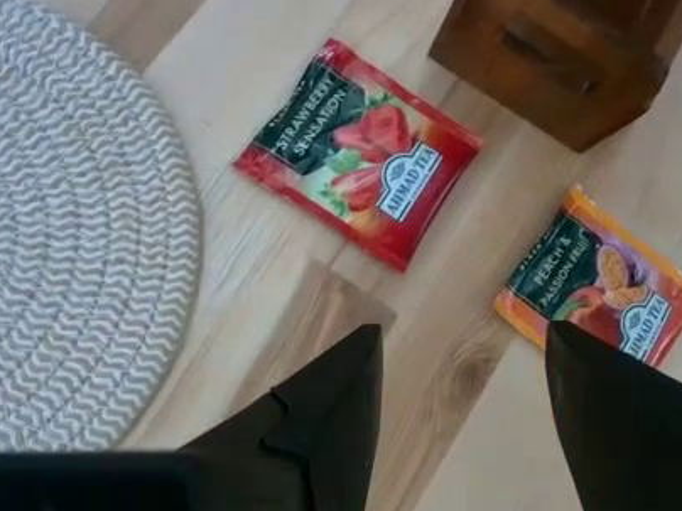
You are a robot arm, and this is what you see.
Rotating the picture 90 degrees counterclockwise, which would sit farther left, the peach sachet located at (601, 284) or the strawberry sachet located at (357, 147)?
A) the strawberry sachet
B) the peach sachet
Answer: A) the strawberry sachet
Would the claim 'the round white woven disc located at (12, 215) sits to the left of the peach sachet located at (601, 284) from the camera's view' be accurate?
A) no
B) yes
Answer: B) yes
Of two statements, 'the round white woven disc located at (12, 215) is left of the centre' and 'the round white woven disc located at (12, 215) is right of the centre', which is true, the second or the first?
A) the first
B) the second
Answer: A) the first
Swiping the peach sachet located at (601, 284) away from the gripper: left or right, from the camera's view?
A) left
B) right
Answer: B) right
